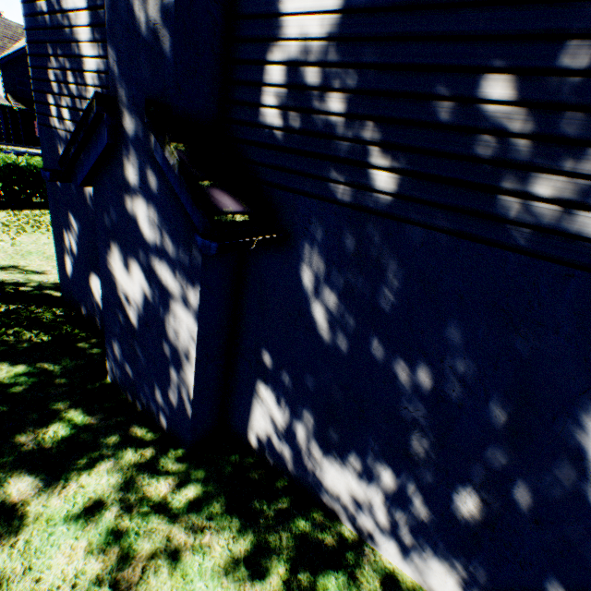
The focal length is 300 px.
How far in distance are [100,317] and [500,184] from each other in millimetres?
6606

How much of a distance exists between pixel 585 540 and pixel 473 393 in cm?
128

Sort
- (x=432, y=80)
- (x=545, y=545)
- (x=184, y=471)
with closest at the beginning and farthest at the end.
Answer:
(x=432, y=80), (x=545, y=545), (x=184, y=471)

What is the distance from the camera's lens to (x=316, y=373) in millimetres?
3211

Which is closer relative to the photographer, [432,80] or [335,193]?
[432,80]

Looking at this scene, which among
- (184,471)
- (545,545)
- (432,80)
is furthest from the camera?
(184,471)

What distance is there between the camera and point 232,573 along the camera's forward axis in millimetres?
2930

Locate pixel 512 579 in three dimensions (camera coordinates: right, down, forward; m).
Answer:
(1.90, 2.48, 2.58)

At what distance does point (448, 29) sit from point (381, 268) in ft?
5.37

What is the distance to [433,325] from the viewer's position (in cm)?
242

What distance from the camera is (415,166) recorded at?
87.0 inches

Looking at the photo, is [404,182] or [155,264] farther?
[155,264]

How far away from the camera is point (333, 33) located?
229 cm

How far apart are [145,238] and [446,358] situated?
10.7 feet

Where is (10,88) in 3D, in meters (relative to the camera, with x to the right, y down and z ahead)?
(-27.90, -20.30, 28.94)

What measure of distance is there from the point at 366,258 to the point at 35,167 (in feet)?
52.7

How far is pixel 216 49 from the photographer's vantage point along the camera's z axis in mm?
2721

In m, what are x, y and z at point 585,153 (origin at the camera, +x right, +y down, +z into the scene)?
(1.69, -0.82, 1.72)

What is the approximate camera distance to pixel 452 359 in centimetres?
241

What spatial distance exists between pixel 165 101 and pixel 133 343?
9.78ft

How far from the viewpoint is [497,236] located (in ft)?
6.70

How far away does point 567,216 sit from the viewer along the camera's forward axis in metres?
1.83

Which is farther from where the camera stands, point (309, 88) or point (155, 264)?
point (155, 264)
